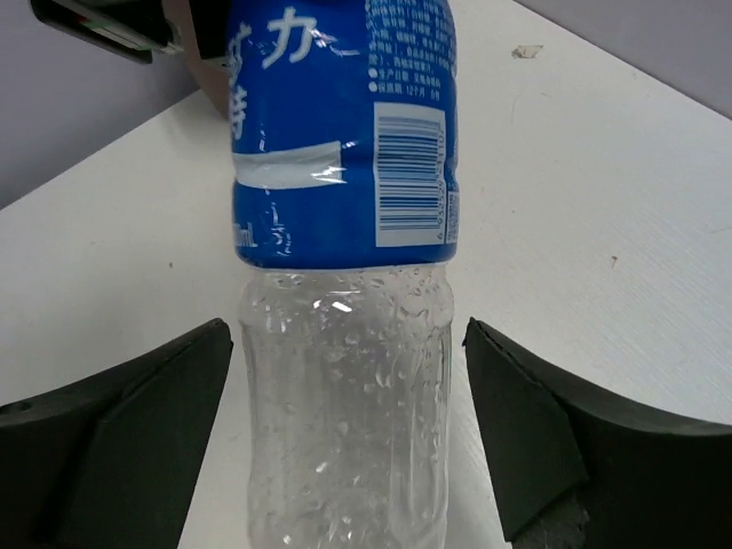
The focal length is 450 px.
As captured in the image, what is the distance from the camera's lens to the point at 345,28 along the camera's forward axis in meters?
0.100

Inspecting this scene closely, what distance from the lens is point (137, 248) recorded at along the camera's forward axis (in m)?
0.481

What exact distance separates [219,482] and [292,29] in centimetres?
33.3

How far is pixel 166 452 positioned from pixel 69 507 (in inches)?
1.32

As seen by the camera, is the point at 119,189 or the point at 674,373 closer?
the point at 674,373

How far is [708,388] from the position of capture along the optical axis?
28.9 centimetres

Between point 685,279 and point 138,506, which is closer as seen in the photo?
point 138,506

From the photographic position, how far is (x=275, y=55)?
10.1cm

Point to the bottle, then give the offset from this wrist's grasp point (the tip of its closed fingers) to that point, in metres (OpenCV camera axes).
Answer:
(343,229), offset (0.001, -0.029, -0.042)

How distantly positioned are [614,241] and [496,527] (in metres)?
0.230

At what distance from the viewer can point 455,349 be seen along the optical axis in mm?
343

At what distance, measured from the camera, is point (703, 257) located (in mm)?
328

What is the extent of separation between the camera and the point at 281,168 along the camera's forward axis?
4.18 inches

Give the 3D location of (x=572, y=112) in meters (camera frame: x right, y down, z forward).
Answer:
(0.196, -0.160, 0.422)

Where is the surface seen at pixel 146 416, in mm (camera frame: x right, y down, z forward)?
(-47, 29, 95)

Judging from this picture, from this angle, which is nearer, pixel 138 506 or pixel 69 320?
pixel 138 506

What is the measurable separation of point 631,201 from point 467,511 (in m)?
0.274

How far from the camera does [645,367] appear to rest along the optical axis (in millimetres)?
304
